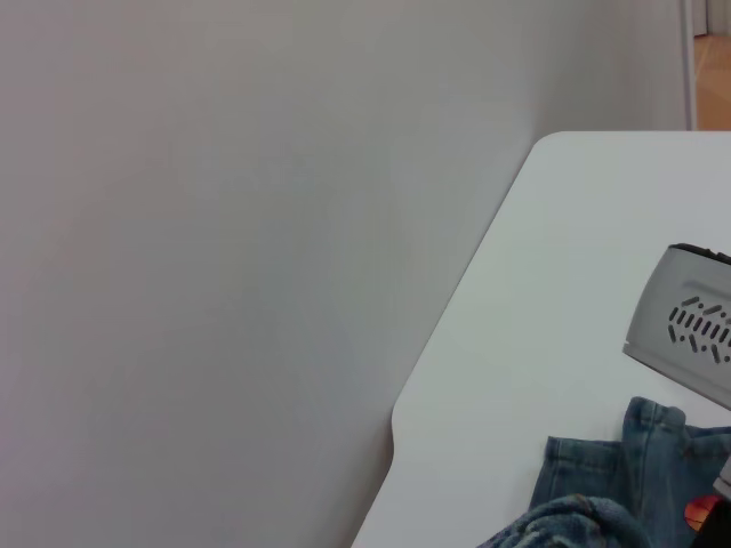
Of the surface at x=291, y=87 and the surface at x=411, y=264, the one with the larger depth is the surface at x=411, y=264.
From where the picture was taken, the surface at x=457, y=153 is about 604 mm away.
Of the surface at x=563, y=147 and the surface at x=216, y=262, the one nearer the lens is the surface at x=216, y=262.
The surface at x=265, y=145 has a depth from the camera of 414 mm.
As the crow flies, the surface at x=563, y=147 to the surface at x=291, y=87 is 392 mm.
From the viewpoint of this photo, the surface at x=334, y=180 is 472 mm away.
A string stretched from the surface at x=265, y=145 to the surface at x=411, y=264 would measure 196 mm.
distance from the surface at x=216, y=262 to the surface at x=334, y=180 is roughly 115 mm
